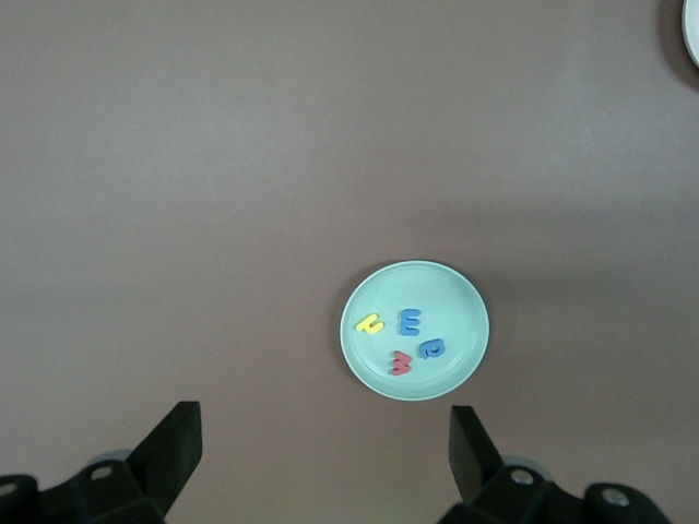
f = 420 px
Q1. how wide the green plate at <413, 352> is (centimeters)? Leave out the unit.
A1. 20.0

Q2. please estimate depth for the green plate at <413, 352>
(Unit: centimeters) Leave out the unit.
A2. 59.6

